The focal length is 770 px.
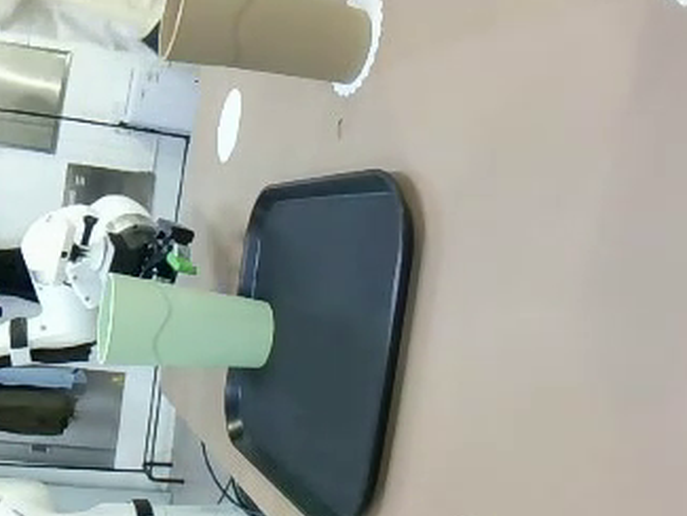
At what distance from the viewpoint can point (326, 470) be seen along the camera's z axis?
57.2 cm

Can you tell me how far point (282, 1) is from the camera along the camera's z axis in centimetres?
57.4

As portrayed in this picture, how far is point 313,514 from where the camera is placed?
550mm

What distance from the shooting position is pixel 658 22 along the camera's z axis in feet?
1.059

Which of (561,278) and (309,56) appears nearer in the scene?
(561,278)

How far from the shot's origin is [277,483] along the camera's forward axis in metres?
0.622

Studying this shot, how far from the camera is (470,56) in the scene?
46.8 centimetres

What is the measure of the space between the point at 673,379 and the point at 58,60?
14.036 ft

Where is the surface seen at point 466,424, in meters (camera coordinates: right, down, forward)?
(0.070, 0.092, 0.423)

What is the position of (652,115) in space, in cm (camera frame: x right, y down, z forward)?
(13.9, -6.5, 32.3)

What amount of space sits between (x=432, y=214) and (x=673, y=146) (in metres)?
0.200

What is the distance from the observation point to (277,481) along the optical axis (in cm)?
62.7

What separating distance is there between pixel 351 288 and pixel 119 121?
12.722 ft

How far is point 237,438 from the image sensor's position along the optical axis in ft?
2.450

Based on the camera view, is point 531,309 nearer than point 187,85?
Yes

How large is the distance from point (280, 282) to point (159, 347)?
0.128 meters

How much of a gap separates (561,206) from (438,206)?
12.0 cm

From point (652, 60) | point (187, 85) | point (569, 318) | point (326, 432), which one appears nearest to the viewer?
point (652, 60)

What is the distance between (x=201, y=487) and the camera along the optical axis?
151.53 inches

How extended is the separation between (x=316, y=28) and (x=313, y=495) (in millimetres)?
365

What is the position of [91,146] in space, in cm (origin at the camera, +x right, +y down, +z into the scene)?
(-139.3, -64.2, 412.2)

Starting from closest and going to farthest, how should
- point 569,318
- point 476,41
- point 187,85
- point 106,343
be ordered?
point 569,318 → point 476,41 → point 106,343 → point 187,85

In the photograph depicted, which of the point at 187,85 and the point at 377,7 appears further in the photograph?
the point at 187,85
